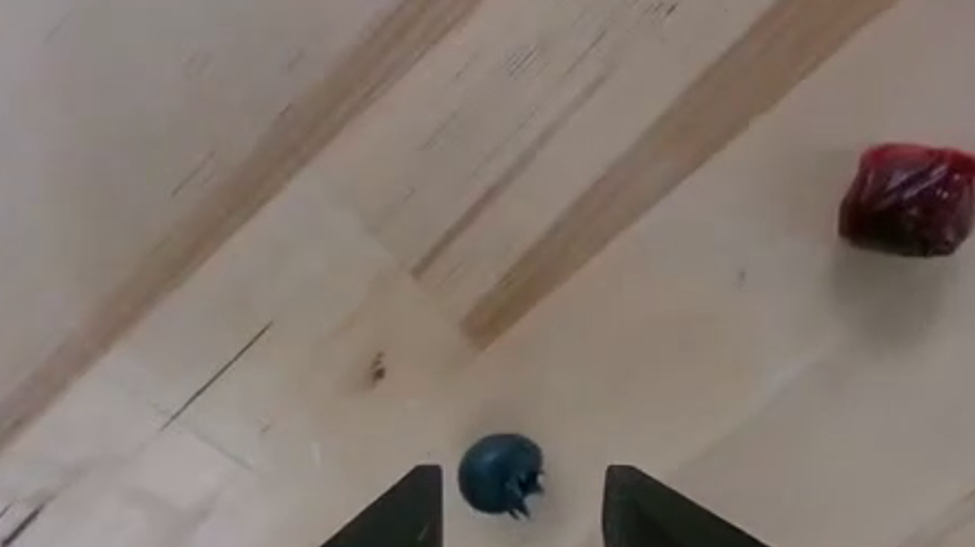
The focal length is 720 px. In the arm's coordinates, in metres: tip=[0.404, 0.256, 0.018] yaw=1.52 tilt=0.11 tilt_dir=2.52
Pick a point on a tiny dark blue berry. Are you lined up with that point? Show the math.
Tiny dark blue berry: at (501, 472)
Where the gripper would land: (522, 462)
Error right in the image: about -0.004 m
Error up in the image: about -0.001 m
Image right, in the arm's axes = (cos(yaw), sin(yaw)) = (cos(1.52), sin(1.52)) = (0.051, 0.999)
Image up, in the arm's axes = (-sin(yaw), cos(yaw)) = (-0.999, 0.051)
Move = error right * image right + error up * image up = -0.004 * (0.051, 0.999) + (-0.001) * (-0.999, 0.051) = (0.001, -0.004) m
New position = tip + move = (0.404, 0.256) + (0.001, -0.004) = (0.405, 0.252) m
Length of the move = sqrt(0.001^2 + (-0.004)^2) = 0.004 m
Lined up (within 0.02 m)? 0.004 < 0.02, so yes
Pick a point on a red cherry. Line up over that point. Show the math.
Red cherry: at (911, 200)
Where the gripper would land: (522, 462)
Error right in the image: about 0.059 m
Error up in the image: about 0.045 m
Image right, in the arm's axes = (cos(yaw), sin(yaw)) = (cos(1.52), sin(1.52)) = (0.051, 0.999)
Image up, in the arm's axes = (-sin(yaw), cos(yaw)) = (-0.999, 0.051)
Move = error right * image right + error up * image up = 0.059 * (0.051, 0.999) + 0.045 * (-0.999, 0.051) = (-0.042, 0.061) m
New position = tip + move = (0.404, 0.256) + (-0.042, 0.061) = (0.362, 0.317) m
Length of the move = sqrt((-0.042)^2 + 0.061^2) = 0.074 m
Lined up before the move (within 0.02 m)? 0.074 >= 0.02, so no
